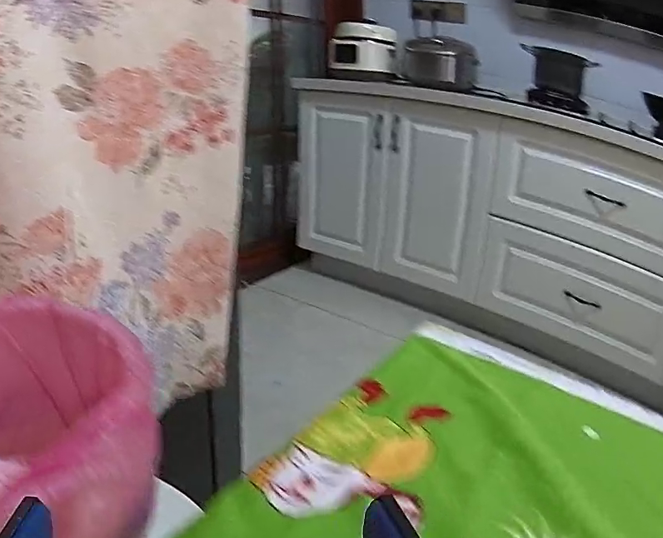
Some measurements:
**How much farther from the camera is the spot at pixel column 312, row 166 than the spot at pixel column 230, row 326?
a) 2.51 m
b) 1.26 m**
b) 1.26 m

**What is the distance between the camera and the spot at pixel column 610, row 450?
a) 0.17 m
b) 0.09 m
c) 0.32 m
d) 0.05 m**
c) 0.32 m

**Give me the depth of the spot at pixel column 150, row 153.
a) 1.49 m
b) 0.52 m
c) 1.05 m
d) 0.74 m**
b) 0.52 m

